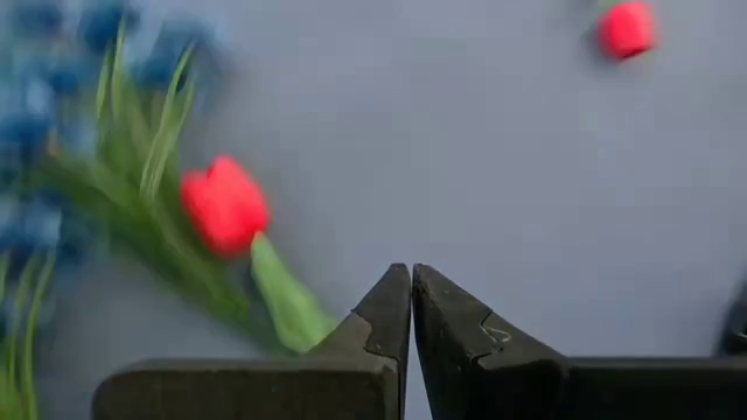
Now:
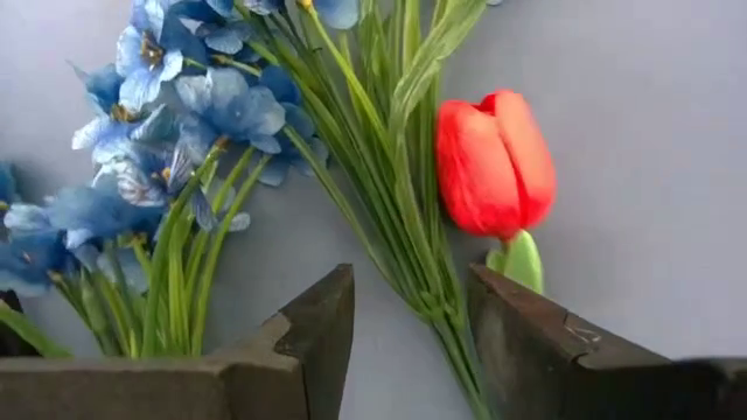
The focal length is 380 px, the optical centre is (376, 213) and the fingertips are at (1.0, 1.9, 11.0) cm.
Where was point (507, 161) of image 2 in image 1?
[233, 200]
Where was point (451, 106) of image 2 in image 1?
[187, 172]
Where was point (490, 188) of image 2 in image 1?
[229, 217]
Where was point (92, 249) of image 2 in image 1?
out of view
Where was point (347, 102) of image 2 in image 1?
[112, 190]
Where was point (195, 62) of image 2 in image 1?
out of view
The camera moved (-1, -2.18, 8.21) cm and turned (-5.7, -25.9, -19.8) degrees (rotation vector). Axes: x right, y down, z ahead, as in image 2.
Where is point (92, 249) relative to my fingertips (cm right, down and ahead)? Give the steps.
Match in image 1: out of view, so can't triangulate
Estimated depth ≈ 11.3 cm
Right of the camera ≈ -8.6 cm
Down from the camera ≈ 1.1 cm
Offset = (right, down, depth) − fingertips = (-8.6, 1.1, 11.3) − (1.0, 1.9, 11.0) = (-9.6, -0.8, 0.3) cm
If I closed now, would that point be between the fingertips? no
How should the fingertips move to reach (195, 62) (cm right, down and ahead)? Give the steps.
Match in image 1: out of view, so can't triangulate
Estimated depth ≈ 11.2 cm
Right of the camera = (x − centre x) × depth ÷ focal length = (195 − 376) × 11.2 ÷ 380 = -5.3 cm
Down from the camera = (y − centre y) × depth ÷ focal length = (62 − 213) × 11.2 ÷ 380 = -4.5 cm
Offset = (right, down, depth) − fingertips = (-5.3, -4.5, 11.2) − (1.0, 1.9, 11.0) = (-6.3, -6.4, 0.2) cm
If I closed now, would that point be between the fingertips? no
